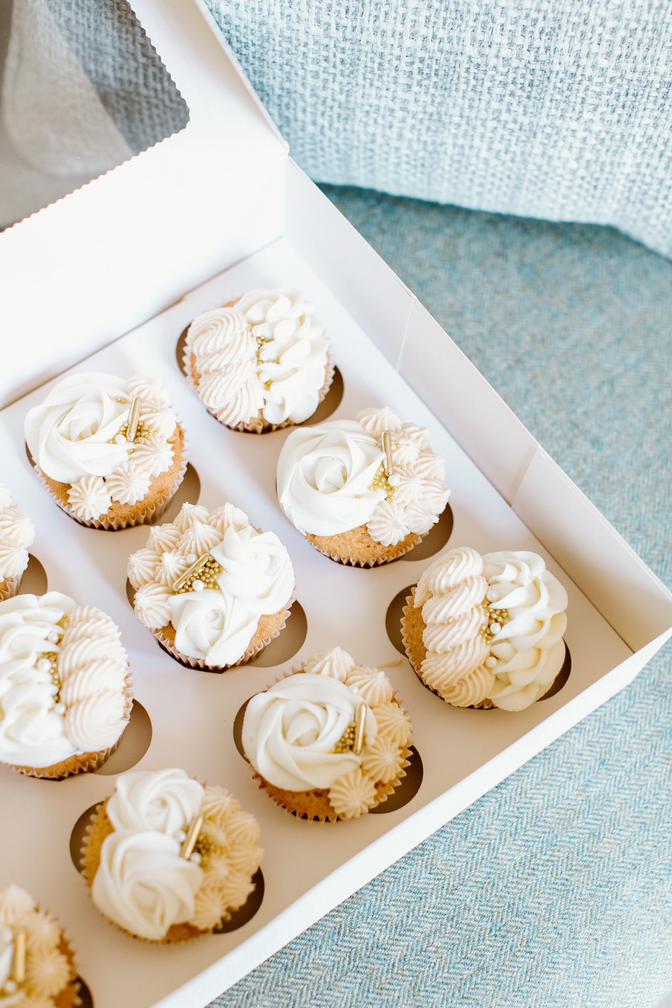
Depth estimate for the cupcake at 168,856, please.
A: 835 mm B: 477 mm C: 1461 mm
B
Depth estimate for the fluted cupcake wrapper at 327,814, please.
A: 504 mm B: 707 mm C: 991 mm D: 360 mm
A
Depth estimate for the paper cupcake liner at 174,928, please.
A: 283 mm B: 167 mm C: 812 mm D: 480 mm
D
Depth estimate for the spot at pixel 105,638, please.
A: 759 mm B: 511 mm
B
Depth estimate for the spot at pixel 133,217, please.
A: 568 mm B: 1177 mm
A
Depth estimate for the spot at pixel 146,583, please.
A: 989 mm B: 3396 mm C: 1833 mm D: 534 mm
D
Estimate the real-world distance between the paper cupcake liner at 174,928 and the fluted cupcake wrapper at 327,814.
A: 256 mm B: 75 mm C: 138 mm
B
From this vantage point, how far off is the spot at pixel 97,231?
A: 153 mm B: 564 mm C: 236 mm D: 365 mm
B
